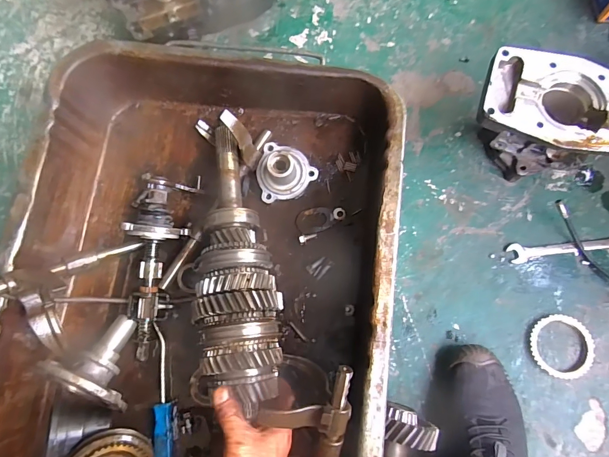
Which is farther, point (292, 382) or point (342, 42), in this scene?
point (342, 42)

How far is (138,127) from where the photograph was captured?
1.809ft

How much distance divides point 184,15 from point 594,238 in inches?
25.28

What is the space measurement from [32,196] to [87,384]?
0.734 feet

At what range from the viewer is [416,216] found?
52.4cm

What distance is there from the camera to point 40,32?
1.975ft

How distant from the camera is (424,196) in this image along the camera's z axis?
0.527m

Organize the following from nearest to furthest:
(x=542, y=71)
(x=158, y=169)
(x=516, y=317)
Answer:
(x=542, y=71)
(x=516, y=317)
(x=158, y=169)

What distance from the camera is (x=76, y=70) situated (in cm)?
46.8

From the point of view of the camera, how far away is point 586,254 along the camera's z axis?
19.42 inches

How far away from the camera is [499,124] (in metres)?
0.430

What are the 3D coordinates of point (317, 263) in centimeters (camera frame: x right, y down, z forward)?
(1.7, 4.7, 48.7)

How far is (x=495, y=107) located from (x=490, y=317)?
0.262m

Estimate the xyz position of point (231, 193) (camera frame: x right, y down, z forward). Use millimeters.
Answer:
(-95, -45, 483)

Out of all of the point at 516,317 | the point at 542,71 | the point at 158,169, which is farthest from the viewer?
the point at 158,169

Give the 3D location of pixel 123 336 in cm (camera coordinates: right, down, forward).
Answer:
(-22.6, 13.5, 46.1)

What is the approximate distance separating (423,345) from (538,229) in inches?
8.92

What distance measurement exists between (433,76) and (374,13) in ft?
0.445

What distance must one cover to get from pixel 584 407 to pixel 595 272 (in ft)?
0.570

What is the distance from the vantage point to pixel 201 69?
46.9 cm

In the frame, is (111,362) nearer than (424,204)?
Yes

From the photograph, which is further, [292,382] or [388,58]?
[388,58]

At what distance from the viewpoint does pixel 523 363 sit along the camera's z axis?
18.44 inches
